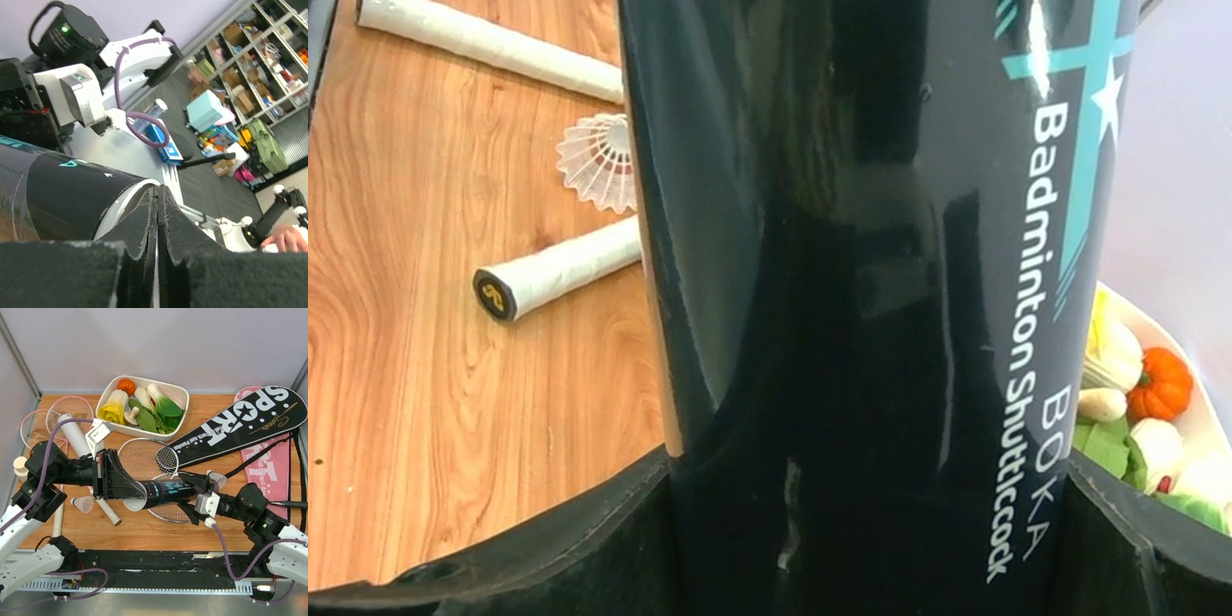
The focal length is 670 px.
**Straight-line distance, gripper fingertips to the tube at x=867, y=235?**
8.4 cm

